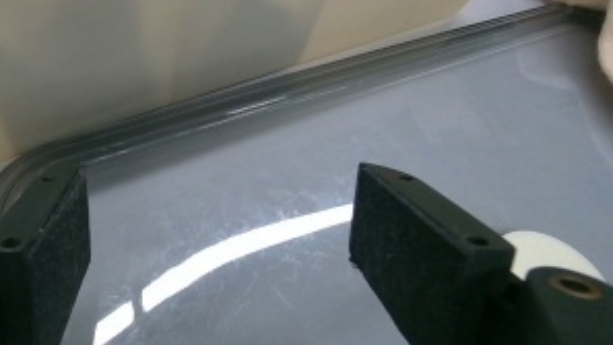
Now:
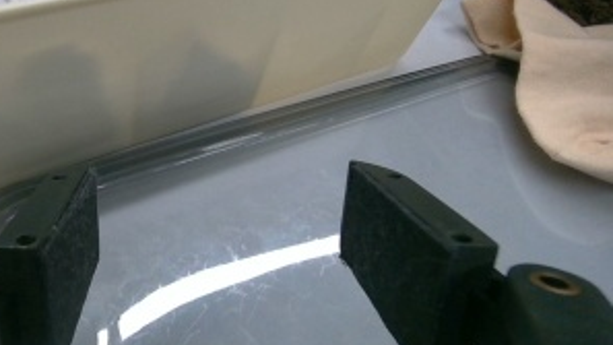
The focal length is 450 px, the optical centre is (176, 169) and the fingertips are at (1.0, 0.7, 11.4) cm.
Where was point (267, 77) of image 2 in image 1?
[318, 27]
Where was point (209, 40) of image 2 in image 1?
out of view
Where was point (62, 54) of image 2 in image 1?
out of view
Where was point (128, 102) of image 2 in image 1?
[169, 53]
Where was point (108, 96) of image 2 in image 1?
[147, 45]
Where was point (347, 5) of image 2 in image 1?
out of view
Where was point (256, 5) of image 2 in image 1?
out of view
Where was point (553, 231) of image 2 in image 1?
out of view
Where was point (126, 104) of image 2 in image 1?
[167, 55]
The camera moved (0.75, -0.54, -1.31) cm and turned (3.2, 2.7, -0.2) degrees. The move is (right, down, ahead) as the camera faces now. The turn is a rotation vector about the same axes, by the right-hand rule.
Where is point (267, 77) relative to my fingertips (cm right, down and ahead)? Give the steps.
In image 1: (318, 27)
Lens distortion: small
With the camera's turn undone = (318, 27) rotated by (-3.2, -2.7, 0.2) degrees = (293, 56)
Disparity in x = 293 - 267 = 26 px
Pixels from centre = 293 - 176 = 117 px
Depth = (focal length × move right - pixels from centre × move ahead) / disparity = (450 × 0.75 - 117 × (-1.31)) / 26 = (337.5 - (-153.27)) / 26 = 490.77 / 26 = 18.9 cm
Right of the camera = (x - centre x) × depth / focal length = (267 - 176) × 18.9 / 450 = 3.8 cm
Down from the camera = (y - centre y) × depth / focal length = (77 - 169) × 18.9 / 450 = -3.9 cm
Offset = (right, down, depth) - fingertips = (3.8, -3.9, 18.9) - (1.0, 0.7, 11.4) = (2.8, -4.6, 7.5) cm
Between the fingers? no
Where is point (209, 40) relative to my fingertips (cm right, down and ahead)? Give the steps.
In image 1: out of view, so can't triangulate
Depth by eye ≈ 15.1 cm
Right of the camera = (x - centre x) × depth / focal length = (209 - 176) × 15.1 / 450 = 1.1 cm
Down from the camera = (y - centre y) × depth / focal length = (40 - 169) × 15.1 / 450 = -4.3 cm
Offset = (right, down, depth) - fingertips = (1.1, -4.3, 15.1) - (1.0, 0.7, 11.4) = (0.1, -5.0, 3.7) cm
Between the fingers? no
